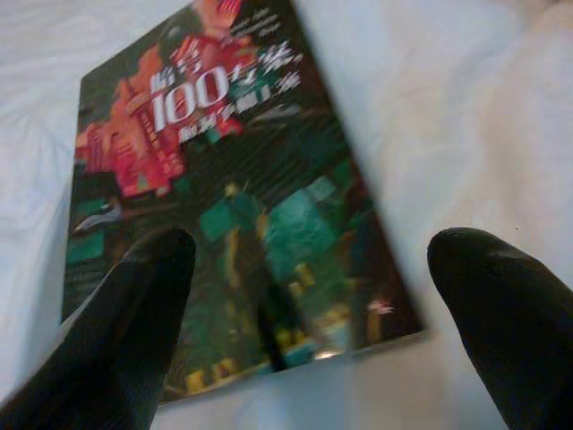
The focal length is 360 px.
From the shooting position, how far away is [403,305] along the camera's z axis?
0.115 meters

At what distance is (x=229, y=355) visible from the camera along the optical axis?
128 millimetres

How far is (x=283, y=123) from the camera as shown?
0.158 metres

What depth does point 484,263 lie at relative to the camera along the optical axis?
3.01 inches

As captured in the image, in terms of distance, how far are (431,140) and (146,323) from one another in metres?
0.122

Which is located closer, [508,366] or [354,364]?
[508,366]

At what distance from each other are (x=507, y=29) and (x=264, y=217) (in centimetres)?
12.8

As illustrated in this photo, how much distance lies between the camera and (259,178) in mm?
151

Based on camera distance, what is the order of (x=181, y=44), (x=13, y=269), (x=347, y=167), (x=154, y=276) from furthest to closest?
1. (x=181, y=44)
2. (x=13, y=269)
3. (x=347, y=167)
4. (x=154, y=276)

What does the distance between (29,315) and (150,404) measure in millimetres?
131

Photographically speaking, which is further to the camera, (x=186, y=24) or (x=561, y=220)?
(x=186, y=24)

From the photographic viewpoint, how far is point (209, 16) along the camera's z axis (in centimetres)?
21.1

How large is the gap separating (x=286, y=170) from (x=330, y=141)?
0.022m

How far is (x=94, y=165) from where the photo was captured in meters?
0.191

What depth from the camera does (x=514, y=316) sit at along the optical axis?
0.222 feet

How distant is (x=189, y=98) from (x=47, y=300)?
4.61 inches

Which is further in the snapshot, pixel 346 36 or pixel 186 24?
pixel 186 24

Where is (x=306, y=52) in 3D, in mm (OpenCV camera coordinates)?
(10, -76, 172)

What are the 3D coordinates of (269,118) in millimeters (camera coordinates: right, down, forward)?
(-7, -42, 162)

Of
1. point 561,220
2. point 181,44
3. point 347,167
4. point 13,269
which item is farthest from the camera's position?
point 181,44

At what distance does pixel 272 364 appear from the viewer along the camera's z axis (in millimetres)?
121

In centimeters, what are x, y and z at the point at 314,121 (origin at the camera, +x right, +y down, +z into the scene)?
(1.3, -3.9, 15.3)
